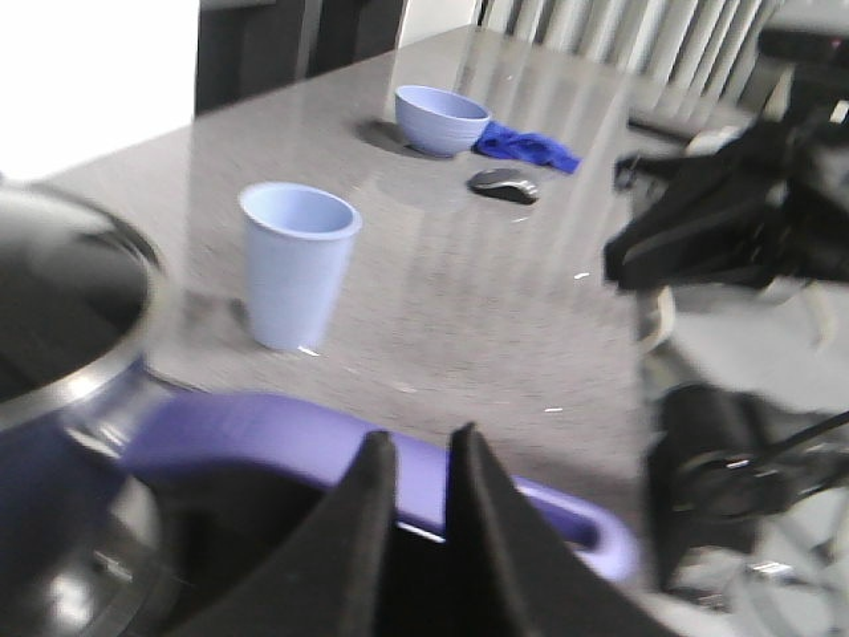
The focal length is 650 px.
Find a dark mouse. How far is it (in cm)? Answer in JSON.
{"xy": [504, 185], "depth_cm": 90.3}
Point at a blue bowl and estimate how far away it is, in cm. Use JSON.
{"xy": [441, 118], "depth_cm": 94.7}
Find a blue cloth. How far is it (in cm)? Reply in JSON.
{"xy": [528, 145], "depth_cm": 111.9}
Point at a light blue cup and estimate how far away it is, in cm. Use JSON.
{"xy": [293, 264], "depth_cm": 46.0}
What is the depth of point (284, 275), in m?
0.466
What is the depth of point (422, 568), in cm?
18.1
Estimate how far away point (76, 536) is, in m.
0.271
